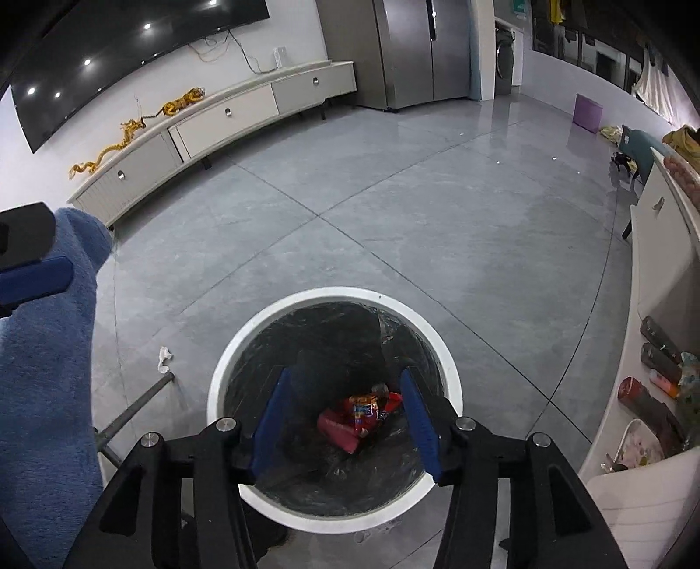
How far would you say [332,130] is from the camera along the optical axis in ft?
4.172

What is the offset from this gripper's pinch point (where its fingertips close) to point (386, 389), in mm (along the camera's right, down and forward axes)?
(62, 97, 277)

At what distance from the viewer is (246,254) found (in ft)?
2.477

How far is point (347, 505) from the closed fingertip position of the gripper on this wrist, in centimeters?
15.6

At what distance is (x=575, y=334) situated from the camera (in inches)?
18.41

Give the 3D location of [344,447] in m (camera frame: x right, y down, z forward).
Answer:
(-0.001, 0.212, 0.360)

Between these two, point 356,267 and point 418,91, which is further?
point 418,91

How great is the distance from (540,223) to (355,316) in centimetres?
77.8

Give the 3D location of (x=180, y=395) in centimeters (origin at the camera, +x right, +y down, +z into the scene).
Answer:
(-39.1, 21.3, 52.3)

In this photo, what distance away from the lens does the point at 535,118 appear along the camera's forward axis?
1.372 m

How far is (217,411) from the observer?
9.12 inches

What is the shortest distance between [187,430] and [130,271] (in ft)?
2.571

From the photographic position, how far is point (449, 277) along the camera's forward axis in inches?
23.98

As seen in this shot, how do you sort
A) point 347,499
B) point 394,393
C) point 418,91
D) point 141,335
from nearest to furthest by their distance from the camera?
point 347,499 → point 394,393 → point 141,335 → point 418,91

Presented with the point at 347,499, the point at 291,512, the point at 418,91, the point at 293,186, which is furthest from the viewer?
the point at 418,91

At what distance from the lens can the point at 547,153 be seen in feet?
3.226

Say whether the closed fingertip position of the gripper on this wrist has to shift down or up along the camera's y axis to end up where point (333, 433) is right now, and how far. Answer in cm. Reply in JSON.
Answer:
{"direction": "down", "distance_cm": 15.8}

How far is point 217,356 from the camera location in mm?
570

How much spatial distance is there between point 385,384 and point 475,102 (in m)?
2.314

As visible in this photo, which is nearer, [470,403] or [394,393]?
[394,393]

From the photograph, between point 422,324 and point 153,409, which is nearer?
point 422,324

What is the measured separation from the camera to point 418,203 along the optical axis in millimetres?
784

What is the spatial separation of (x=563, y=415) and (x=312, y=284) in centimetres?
65.7

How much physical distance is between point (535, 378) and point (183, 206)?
144.7 centimetres

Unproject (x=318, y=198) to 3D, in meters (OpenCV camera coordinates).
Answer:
(-0.094, -0.364, 0.867)

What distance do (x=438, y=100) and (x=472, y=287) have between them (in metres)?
1.852

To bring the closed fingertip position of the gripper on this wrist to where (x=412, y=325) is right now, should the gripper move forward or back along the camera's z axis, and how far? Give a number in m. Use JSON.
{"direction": "forward", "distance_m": 0.134}
